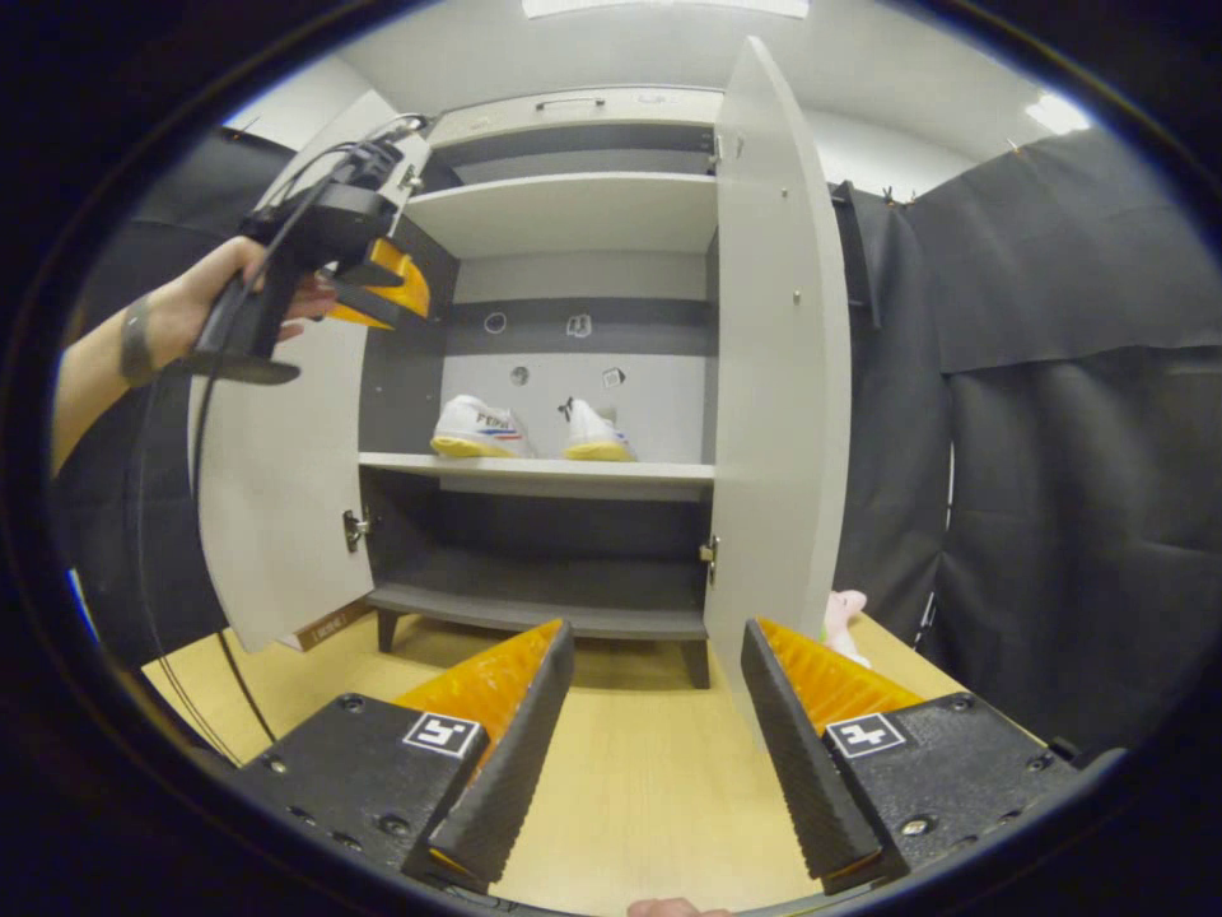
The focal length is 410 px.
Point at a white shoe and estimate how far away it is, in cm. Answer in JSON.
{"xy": [477, 431], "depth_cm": 44.0}
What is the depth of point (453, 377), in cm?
69.7
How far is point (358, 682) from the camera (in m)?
0.354
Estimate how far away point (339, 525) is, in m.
0.388
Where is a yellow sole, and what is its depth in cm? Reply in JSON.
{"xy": [596, 450], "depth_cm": 44.9}
